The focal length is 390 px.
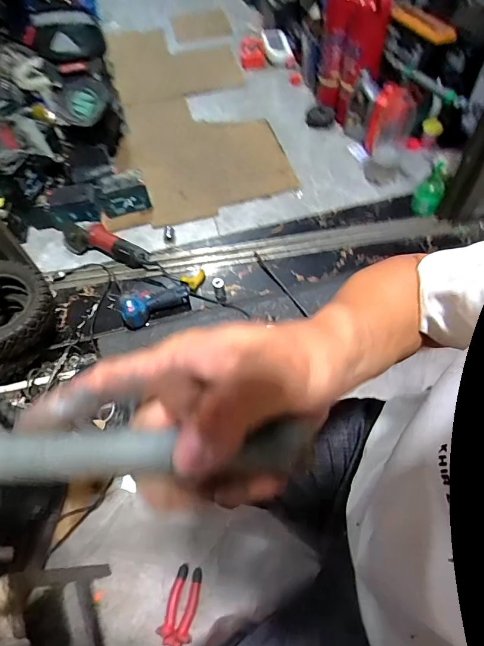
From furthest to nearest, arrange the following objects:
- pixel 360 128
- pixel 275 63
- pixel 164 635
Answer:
pixel 275 63
pixel 360 128
pixel 164 635

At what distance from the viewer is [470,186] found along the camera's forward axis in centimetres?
110.6

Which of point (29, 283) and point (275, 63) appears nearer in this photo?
point (29, 283)

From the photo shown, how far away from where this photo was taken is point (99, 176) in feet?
4.230

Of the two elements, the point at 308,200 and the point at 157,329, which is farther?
the point at 308,200

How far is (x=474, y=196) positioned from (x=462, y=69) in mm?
487

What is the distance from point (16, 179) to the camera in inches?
45.79

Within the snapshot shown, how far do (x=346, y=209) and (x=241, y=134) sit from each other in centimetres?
62.3

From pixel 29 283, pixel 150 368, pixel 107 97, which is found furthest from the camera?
pixel 107 97

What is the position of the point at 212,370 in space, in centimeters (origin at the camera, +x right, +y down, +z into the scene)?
(-1.5, 2.4, 19.5)

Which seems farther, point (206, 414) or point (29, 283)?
point (29, 283)

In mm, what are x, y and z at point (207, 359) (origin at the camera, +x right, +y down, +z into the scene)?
(-17, 18, 196)

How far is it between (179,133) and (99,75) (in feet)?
1.298

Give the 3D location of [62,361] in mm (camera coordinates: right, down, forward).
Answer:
(-511, 109, 1100)

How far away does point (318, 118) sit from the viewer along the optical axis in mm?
1502

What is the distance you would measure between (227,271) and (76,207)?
0.548 meters

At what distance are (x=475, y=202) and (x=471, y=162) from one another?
0.165 metres

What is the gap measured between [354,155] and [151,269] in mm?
879

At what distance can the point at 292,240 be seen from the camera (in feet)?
3.960

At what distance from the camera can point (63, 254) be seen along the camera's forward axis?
4.029 ft

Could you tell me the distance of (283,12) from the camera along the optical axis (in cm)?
190.3

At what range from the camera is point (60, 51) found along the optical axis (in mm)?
1234

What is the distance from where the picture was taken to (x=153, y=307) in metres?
1.061
